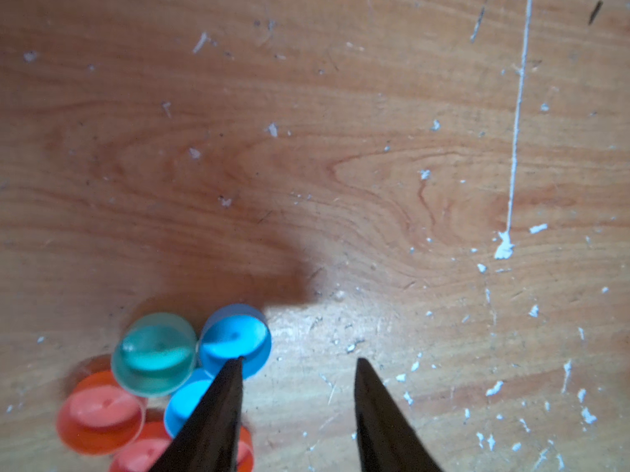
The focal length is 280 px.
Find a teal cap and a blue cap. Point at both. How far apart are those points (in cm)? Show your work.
Teal cap: pixel (153, 363), depth ≈ 9.7 cm
Blue cap: pixel (236, 333), depth ≈ 10.4 cm
Difference across the image ≈ 2.8 cm
Depth difference = 10.4 - 9.7 = 0.7 cm
Straight-line distance = √(difference across the image² + depth difference²) = √(2.8² + 0.7²) = 2.9 cm
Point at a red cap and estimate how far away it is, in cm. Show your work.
Pixel: (102, 415)
Edges: (71, 395), (130, 441)
Size in pixels = √((130 - 71)² + (441 - 395)²) = 75 px
True size ≈ 2.6 cm
Depth = focal length × true size / size in pixels = 280 × 2.6 / 75 = 9.7 cm
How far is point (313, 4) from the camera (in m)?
0.09
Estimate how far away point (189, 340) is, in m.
0.10
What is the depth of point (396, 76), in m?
0.10
